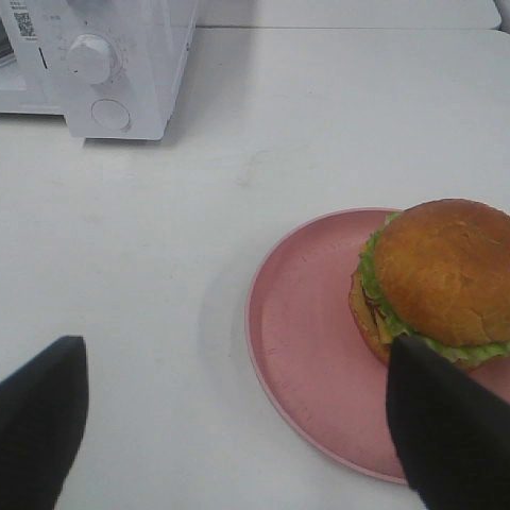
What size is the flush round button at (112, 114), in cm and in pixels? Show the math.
Actual span: about 3.6 cm
Endpoints: (92, 112), (130, 117)
Span in pixels = sqrt((130 - 92)^2 + (117 - 112)^2) = 38 px
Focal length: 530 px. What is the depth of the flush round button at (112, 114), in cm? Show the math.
Depth = focal length * actual span / span in pixels = 530 * 3.6 / 38 = 50.2 cm
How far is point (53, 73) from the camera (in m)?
0.473
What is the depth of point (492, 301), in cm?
31.2
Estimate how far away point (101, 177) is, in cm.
51.4
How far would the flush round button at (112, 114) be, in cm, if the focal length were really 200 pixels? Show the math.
Depth = focal length * actual span / span in pixels = 200 * 3.6 / 38 = 18.9 cm
